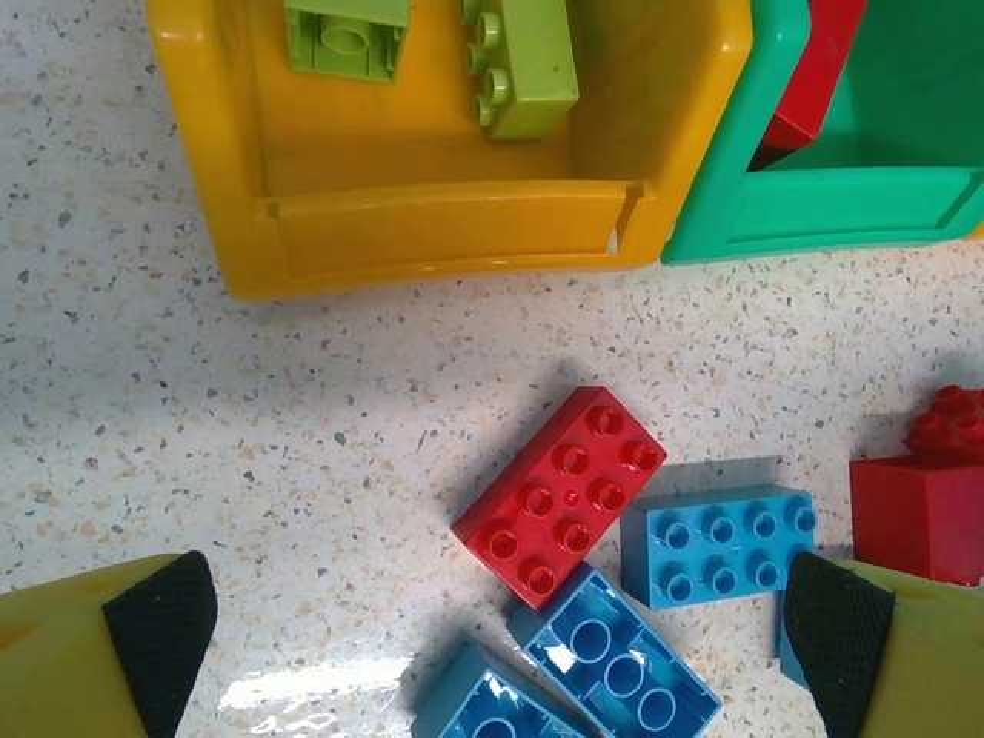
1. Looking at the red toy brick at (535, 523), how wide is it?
3.5 centimeters.
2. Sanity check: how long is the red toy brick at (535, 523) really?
6.2 centimeters.
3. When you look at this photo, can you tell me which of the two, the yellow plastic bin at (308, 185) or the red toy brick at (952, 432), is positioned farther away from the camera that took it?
The red toy brick.
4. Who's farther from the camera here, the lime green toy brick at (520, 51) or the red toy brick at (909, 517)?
The red toy brick.
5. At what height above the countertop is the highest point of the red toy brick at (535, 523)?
2.3 centimeters.
